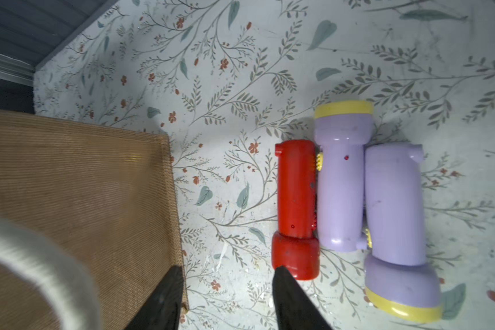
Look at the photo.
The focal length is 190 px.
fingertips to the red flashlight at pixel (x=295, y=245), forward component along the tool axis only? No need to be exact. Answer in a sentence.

In the pointing direction, the distance still to close between the jaws and the red flashlight at pixel (x=295, y=245) is 7 centimeters.

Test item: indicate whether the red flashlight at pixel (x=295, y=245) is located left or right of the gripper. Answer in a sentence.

Relative to the gripper, the red flashlight at pixel (x=295, y=245) is on the right.

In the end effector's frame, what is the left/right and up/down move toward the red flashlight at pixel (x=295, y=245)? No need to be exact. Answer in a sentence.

To center the red flashlight at pixel (x=295, y=245) on the tool axis, the gripper moves 6 centimeters right and 5 centimeters down.

